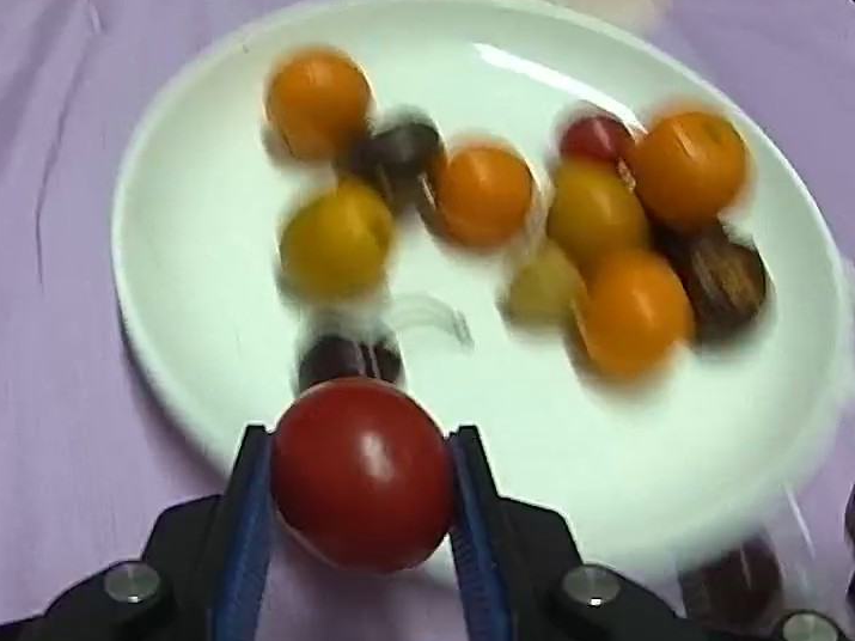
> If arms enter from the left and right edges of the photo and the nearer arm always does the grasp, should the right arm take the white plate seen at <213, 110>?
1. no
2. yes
1
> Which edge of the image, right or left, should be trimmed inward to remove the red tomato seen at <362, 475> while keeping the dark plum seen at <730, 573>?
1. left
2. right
1
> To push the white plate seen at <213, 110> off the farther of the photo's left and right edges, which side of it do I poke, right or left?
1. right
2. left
2
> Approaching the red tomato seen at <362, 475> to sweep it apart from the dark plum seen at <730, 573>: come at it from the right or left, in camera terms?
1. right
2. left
1
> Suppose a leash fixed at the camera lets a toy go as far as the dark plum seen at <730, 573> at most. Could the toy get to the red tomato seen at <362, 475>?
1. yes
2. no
1
